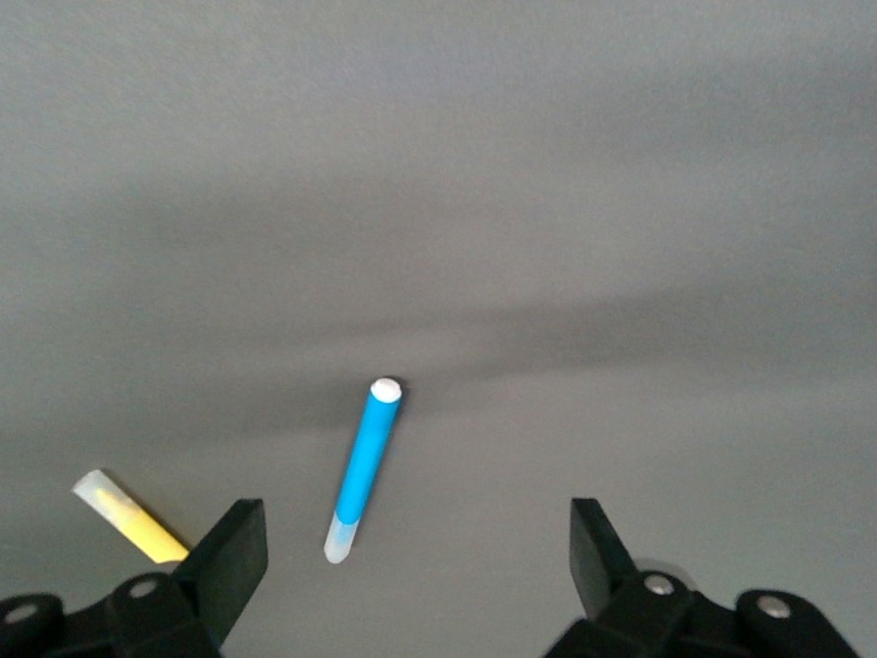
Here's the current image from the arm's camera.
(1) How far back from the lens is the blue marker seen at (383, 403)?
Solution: 10.2 inches
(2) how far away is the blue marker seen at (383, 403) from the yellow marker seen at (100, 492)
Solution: 7.0 inches
